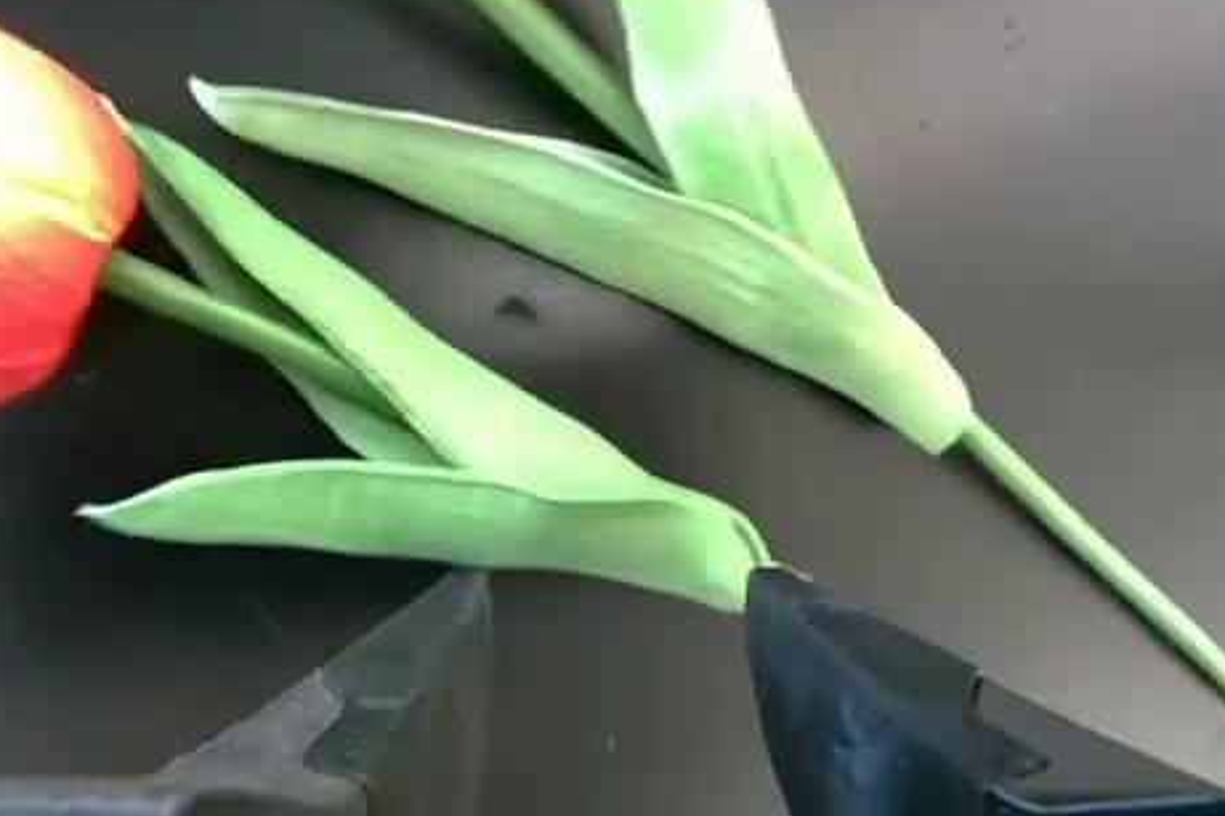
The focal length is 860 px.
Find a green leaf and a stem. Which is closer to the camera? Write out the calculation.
Green leaf: at (662, 245), depth ~ 10.9 cm
Stem: at (1183, 633), depth ~ 16.6 cm
Comparison: 10.9 < 16.6
Closer to the camera: green leaf
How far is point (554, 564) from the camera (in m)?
0.113
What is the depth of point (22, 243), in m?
0.077
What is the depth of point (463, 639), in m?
0.083
